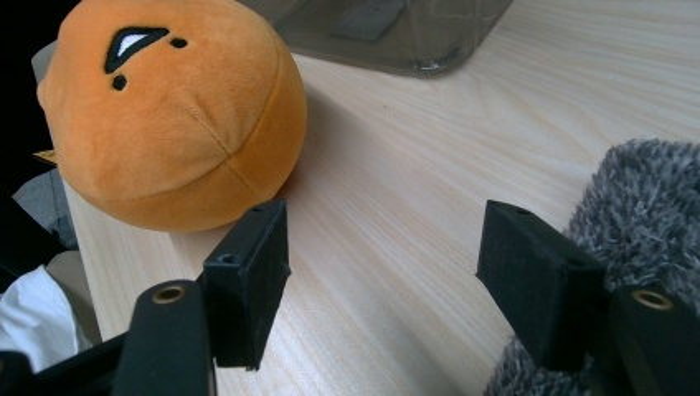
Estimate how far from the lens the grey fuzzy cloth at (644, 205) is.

The camera is 4.1 in from the grey fuzzy cloth at (644, 205).

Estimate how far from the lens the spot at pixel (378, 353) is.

The camera is 5.7 in from the spot at pixel (378, 353).

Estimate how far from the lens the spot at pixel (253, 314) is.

The camera is 2.8 in from the spot at pixel (253, 314).

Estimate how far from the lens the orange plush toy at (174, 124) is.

The camera is 5.3 in from the orange plush toy at (174, 124).

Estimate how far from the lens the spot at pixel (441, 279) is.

The camera is 6.1 in from the spot at pixel (441, 279).

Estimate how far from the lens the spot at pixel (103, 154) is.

The camera is 5.4 in from the spot at pixel (103, 154).

